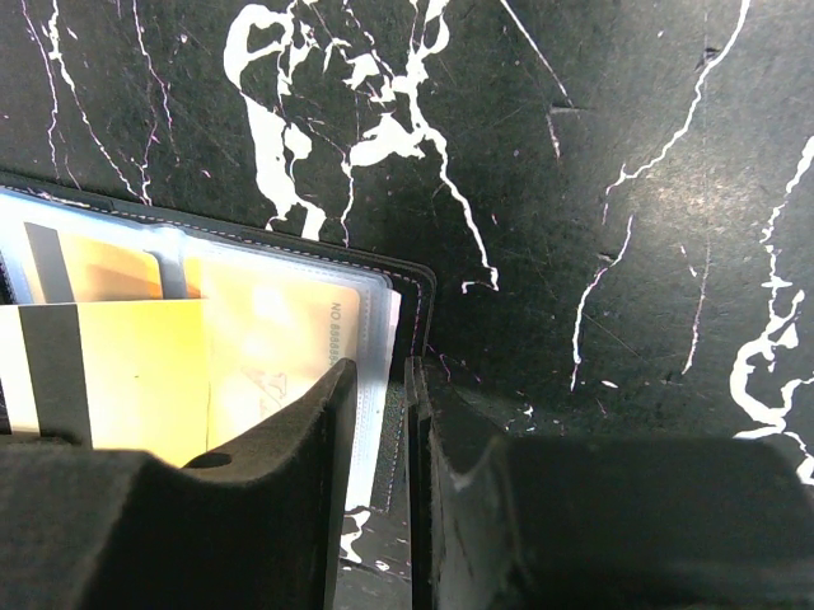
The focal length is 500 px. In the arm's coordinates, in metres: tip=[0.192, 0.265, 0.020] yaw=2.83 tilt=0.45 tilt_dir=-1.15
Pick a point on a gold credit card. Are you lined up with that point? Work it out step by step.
Gold credit card: pixel (281, 327)
Where the gripper would land: (383, 360)
Error right in the picture ~ -0.031 m
Error up in the picture ~ 0.008 m
Picture right, in the arm's axes = (cos(yaw), sin(yaw)) = (cos(2.83), sin(2.83)) = (-0.952, 0.307)
Picture up, in the arm's axes = (-sin(yaw), cos(yaw)) = (-0.307, -0.952)
Move = error right * picture right + error up * picture up = -0.031 * (-0.952, 0.307) + 0.008 * (-0.307, -0.952) = (0.027, -0.017) m
Target = tip + move = (0.192, 0.265) + (0.027, -0.017) = (0.219, 0.248) m
Length of the move = sqrt(0.027**2 + (-0.017)**2) = 0.032 m
Lined up (within 0.02 m)? 0.032 >= 0.02, so no
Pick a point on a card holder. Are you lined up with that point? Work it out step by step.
Card holder: pixel (201, 235)
Where the gripper would land: (383, 360)
Error right in the picture ~ -0.056 m
Error up in the picture ~ 0.033 m
Picture right, in the arm's axes = (cos(yaw), sin(yaw)) = (cos(2.83), sin(2.83)) = (-0.952, 0.307)
Picture up, in the arm's axes = (-sin(yaw), cos(yaw)) = (-0.307, -0.952)
Move = error right * picture right + error up * picture up = -0.056 * (-0.952, 0.307) + 0.033 * (-0.307, -0.952) = (0.043, -0.049) m
Target = tip + move = (0.192, 0.265) + (0.043, -0.049) = (0.235, 0.216) m
Length of the move = sqrt(0.043**2 + (-0.049)**2) = 0.065 m
Lined up (within 0.02 m)? 0.065 >= 0.02, so no
